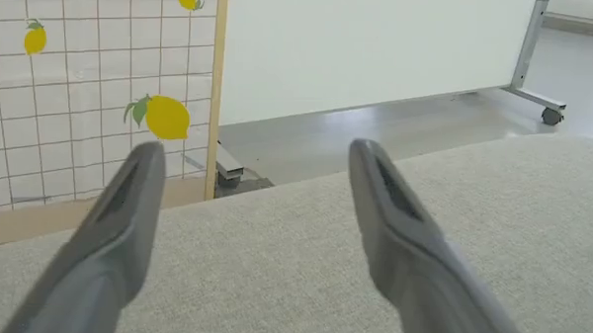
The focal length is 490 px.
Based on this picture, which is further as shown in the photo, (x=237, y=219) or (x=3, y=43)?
(x=3, y=43)

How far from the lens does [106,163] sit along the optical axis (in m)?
0.781

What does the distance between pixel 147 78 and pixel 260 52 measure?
363 millimetres

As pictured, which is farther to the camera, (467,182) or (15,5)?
(15,5)

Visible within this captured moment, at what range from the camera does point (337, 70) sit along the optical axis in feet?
3.980

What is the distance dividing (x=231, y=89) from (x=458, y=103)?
0.891m

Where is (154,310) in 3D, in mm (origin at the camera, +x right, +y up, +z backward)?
(-75, -75, -252)

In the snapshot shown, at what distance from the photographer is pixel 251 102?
110.6 cm

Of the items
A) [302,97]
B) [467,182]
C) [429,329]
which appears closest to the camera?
[429,329]

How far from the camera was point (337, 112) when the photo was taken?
55.26 inches

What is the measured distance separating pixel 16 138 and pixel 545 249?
2.239ft

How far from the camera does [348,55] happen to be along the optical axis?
1.207 meters

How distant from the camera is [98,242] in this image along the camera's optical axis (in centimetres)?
7.6

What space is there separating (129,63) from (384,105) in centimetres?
96.5

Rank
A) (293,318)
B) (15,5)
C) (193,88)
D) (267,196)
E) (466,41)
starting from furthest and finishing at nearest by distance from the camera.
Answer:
1. (466,41)
2. (193,88)
3. (15,5)
4. (267,196)
5. (293,318)

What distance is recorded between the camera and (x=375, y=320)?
272mm

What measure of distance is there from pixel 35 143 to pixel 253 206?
50.6 centimetres

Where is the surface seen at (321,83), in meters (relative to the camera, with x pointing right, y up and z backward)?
(0.059, 0.211, -1.203)

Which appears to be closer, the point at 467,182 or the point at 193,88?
the point at 467,182

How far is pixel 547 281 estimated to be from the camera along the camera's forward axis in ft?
1.066

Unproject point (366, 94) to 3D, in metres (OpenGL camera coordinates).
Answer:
(0.181, 0.199, -1.310)

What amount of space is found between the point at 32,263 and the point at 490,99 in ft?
5.533

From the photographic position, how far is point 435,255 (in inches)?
3.22
